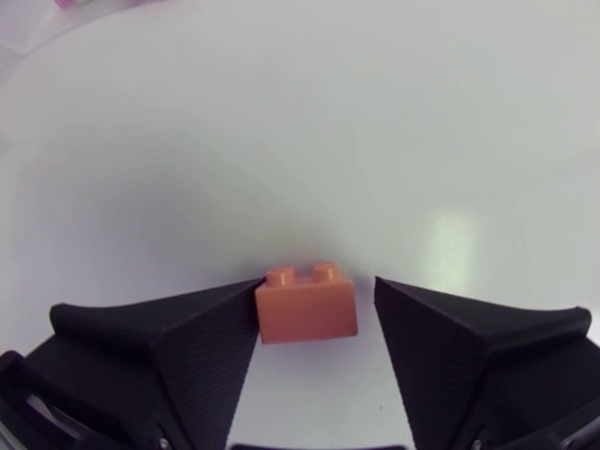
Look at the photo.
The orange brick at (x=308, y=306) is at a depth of 0.100 metres.
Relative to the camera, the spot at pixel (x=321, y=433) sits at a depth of 0.115 metres.
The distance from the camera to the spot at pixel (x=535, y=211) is 0.115 metres.
